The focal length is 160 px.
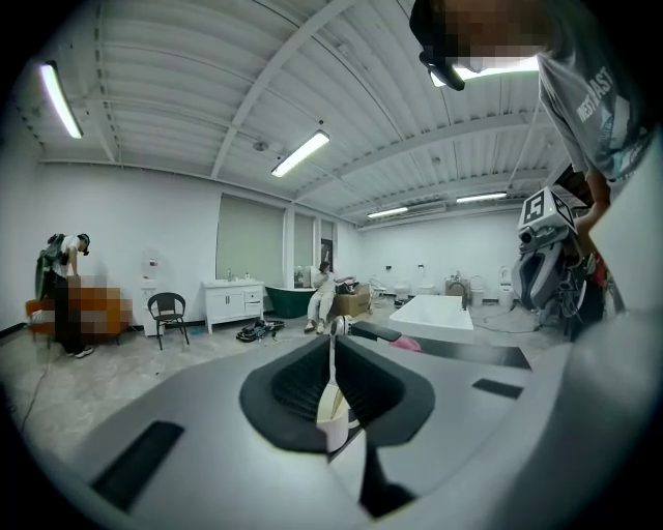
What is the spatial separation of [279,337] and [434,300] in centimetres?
233.6

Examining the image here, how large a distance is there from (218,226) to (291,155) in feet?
6.529

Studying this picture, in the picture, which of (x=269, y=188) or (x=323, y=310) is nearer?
(x=323, y=310)

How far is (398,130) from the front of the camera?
64.71 inches

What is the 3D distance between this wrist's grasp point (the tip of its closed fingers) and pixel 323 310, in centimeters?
266.8

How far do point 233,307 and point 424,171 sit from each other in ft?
13.993

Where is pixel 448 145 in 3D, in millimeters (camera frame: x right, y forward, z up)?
(1790, 1733, 1814)

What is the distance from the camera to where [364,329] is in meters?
0.276

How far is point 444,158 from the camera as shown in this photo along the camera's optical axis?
2.049 metres

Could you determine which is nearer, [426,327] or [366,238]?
[426,327]

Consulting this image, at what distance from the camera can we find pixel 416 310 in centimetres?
183.5

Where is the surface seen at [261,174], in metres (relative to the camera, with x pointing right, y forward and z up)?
(-1.372, 2.676, 1.737)

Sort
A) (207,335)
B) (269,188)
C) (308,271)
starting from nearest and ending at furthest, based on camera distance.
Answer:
(207,335) → (269,188) → (308,271)

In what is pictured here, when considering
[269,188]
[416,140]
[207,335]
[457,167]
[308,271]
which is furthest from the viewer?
[308,271]

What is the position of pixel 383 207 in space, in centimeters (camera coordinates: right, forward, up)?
(149.3, 422.9, 159.3)

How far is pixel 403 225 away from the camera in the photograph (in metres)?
4.872

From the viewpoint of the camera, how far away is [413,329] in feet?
3.972

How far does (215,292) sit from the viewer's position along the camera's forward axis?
2108mm

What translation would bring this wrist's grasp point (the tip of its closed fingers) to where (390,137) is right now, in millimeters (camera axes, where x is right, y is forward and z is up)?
(821, 1686, 1847)

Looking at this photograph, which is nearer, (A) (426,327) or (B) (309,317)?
(A) (426,327)

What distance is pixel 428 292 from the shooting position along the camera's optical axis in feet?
12.915

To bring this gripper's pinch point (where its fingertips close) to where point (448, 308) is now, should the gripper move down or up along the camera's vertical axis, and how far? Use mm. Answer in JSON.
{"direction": "down", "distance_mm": 484}

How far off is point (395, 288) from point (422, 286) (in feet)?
2.656

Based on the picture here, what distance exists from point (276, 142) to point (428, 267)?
4931 mm

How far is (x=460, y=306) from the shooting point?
4.960 ft

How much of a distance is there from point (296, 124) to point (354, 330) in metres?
2.371

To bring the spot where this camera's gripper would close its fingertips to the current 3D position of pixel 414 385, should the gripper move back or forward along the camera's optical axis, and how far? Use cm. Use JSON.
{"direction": "back", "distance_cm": 6.6}
